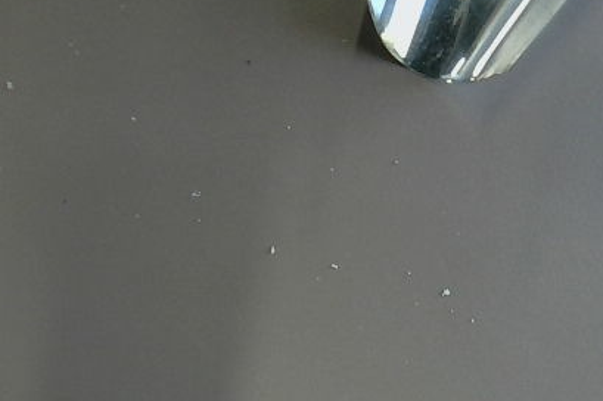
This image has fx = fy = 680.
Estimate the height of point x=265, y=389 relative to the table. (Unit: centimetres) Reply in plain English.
Its height is 0.0 cm.
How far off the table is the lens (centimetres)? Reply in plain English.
The camera is at 31.1 cm.
